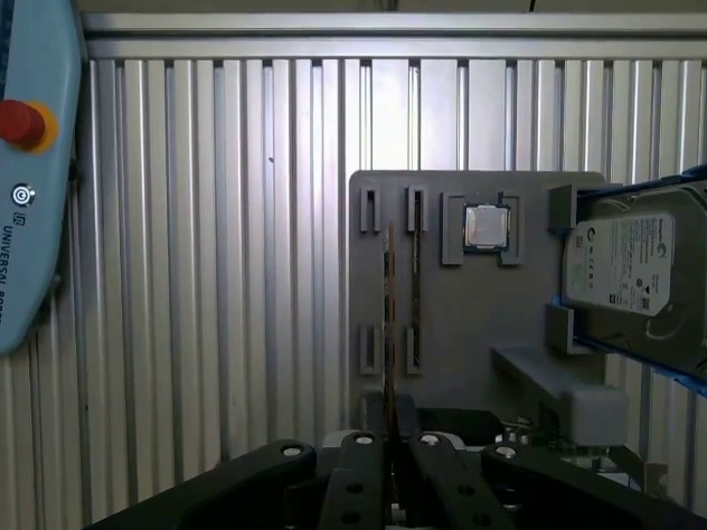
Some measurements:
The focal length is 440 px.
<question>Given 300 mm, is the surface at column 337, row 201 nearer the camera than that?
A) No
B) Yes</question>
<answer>A) No</answer>
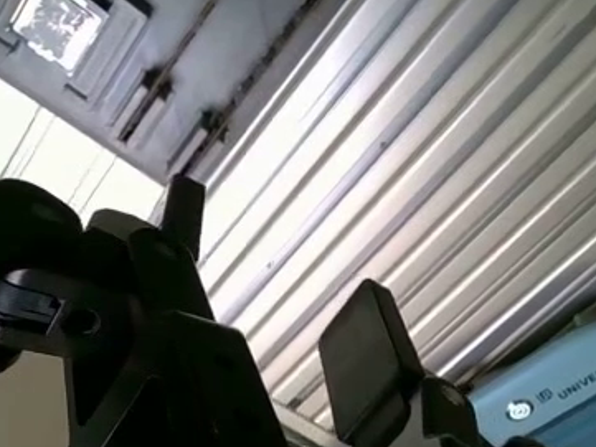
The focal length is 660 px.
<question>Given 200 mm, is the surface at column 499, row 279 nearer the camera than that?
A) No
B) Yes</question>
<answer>A) No</answer>
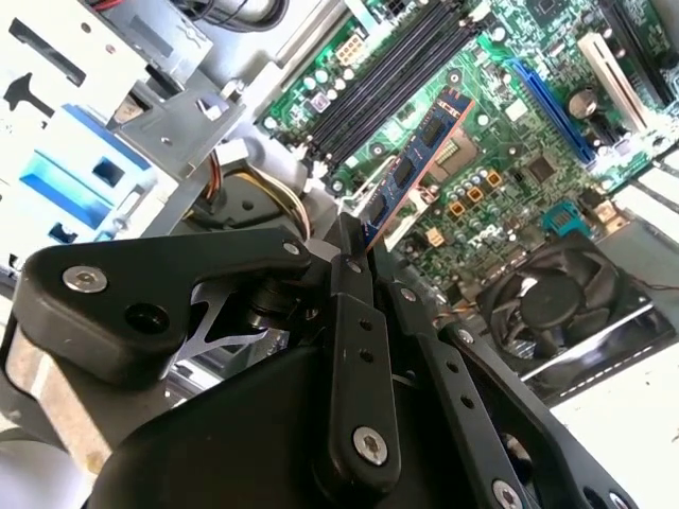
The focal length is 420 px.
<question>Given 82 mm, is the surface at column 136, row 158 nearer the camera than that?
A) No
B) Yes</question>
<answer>A) No</answer>
